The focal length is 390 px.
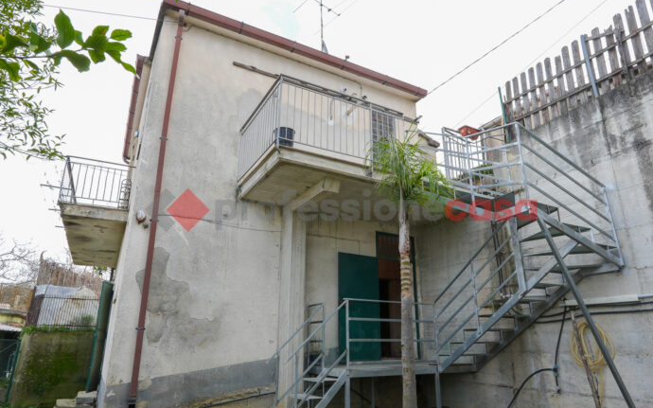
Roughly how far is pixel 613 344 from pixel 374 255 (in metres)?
4.70

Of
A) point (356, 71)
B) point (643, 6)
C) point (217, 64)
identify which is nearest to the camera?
point (643, 6)

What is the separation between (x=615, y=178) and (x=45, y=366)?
1311 centimetres

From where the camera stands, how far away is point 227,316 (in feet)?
22.8

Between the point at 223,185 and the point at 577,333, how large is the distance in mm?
6241

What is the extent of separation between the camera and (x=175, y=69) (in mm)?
7695

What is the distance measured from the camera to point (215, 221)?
7340mm

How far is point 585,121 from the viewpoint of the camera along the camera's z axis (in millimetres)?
6491

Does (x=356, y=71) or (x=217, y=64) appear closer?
(x=217, y=64)

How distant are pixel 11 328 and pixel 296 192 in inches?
782

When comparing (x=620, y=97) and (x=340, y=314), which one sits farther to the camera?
(x=340, y=314)

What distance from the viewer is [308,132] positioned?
27.2 feet

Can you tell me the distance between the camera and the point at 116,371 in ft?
19.8

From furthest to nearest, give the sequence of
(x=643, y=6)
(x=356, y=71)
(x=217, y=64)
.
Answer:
(x=356, y=71), (x=217, y=64), (x=643, y=6)

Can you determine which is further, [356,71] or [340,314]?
[356,71]

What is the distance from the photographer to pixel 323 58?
9.49m

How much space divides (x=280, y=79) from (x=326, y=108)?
2.31 meters

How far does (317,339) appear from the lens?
25.2ft

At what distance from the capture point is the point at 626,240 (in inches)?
227

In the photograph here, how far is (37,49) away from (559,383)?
761cm

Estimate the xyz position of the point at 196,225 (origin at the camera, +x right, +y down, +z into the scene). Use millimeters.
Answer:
(-2358, 394, 7162)

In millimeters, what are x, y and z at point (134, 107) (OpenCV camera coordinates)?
(-5338, -2698, 11118)

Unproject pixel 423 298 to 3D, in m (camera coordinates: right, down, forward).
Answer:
(2.31, 2.25, 9.14)
